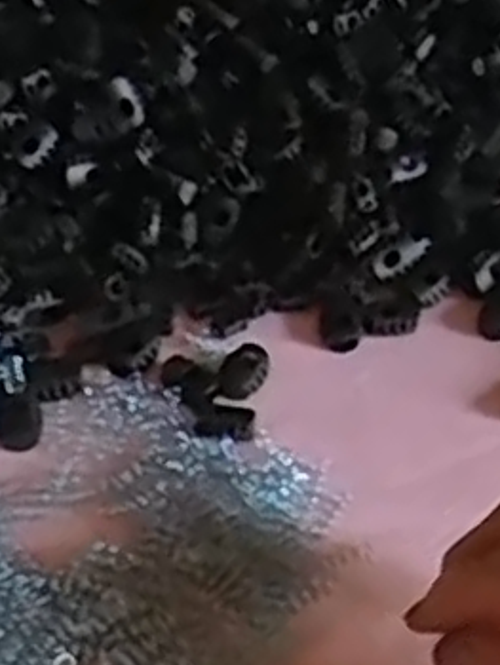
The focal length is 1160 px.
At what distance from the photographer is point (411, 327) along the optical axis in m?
0.46

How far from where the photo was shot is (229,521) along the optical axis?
385 mm

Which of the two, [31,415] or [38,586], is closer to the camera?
[38,586]

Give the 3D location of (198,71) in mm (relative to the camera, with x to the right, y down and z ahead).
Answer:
(-22, -114, 514)

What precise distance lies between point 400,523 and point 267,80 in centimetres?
21.5

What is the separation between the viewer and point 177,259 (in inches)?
18.30

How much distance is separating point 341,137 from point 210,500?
0.595ft

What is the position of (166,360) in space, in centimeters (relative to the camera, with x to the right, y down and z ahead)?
(-3.2, 1.1, 43.9)

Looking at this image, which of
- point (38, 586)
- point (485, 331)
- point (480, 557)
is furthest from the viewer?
point (485, 331)

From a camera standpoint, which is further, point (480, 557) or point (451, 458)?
point (451, 458)

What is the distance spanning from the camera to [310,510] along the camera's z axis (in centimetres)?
39.7

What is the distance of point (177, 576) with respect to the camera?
37.2 centimetres

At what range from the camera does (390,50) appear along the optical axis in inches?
20.83

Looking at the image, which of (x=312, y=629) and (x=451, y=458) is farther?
(x=451, y=458)

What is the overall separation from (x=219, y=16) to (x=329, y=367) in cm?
18.0

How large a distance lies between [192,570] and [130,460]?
0.05 metres

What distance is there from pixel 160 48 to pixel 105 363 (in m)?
0.15

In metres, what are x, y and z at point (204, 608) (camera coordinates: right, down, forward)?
(-0.015, 0.088, 0.366)

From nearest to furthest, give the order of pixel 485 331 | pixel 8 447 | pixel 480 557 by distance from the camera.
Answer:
pixel 480 557 < pixel 8 447 < pixel 485 331

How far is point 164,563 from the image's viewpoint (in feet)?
1.23

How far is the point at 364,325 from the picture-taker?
45.4 cm

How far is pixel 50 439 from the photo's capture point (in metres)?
0.41

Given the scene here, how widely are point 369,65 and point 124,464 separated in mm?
222
